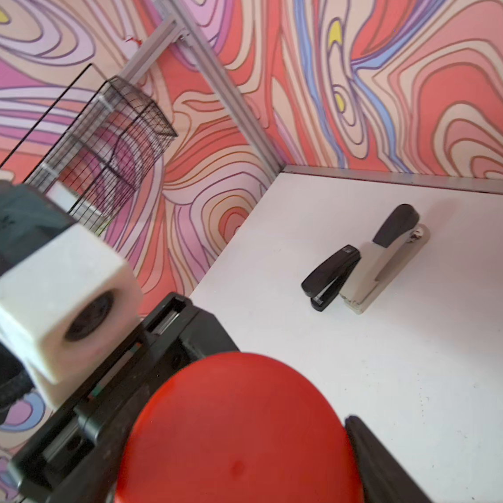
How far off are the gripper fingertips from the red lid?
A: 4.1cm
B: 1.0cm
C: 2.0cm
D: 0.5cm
C
